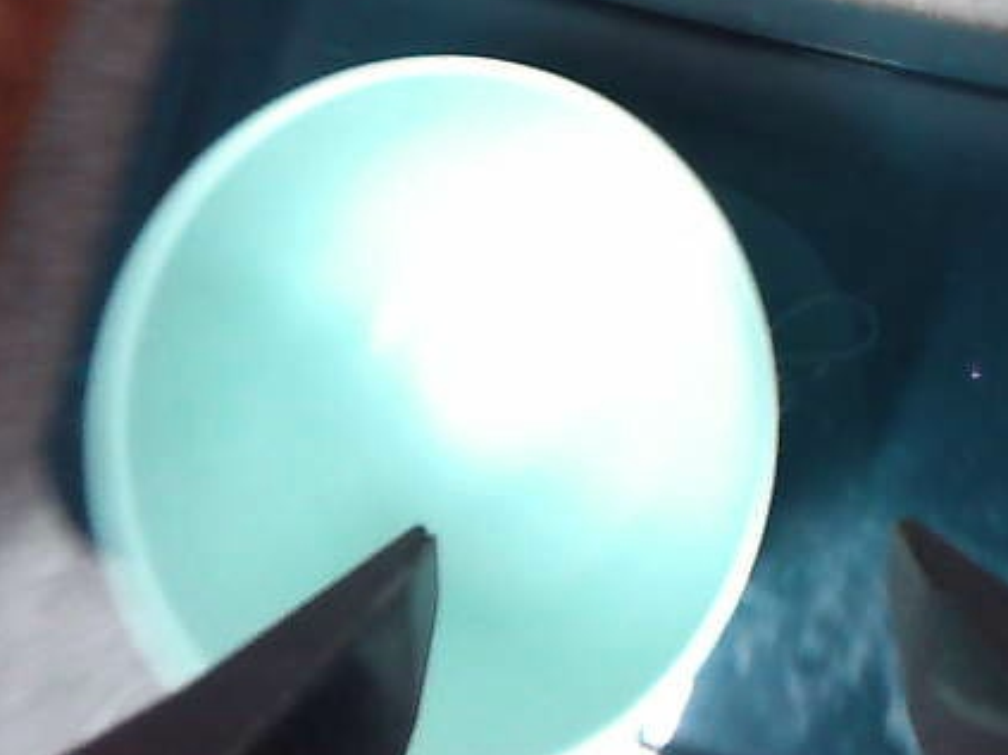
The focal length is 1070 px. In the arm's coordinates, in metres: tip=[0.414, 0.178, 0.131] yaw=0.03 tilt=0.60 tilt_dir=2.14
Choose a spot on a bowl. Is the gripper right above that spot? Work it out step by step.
Bowl: at (439, 425)
Spot straight below the gripper: (751, 532)
Error right in the image ≈ -0.081 m
Error up in the image ≈ 0.017 m
Image right, in the arm's axes = (cos(yaw), sin(yaw)) = (cos(0.03), sin(0.03)) = (1.000, 0.030)
Image up, in the arm's axes = (-sin(yaw), cos(yaw)) = (-0.030, 1.000)
Move = error right × image right + error up × image up = -0.081 × (1.000, 0.030) + 0.017 × (-0.030, 1.000) = (-0.082, 0.015) m
New position = tip + move = (0.414, 0.178) + (-0.082, 0.015) = (0.332, 0.193) m
Distance to move = √((-0.082)² + 0.015²) = 0.083 m
Lined up (within 0.02 m)? 0.083 ≥ 0.02, so no
